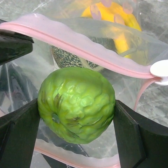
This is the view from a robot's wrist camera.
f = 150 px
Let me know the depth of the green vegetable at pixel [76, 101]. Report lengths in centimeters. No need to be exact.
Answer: ~11 cm.
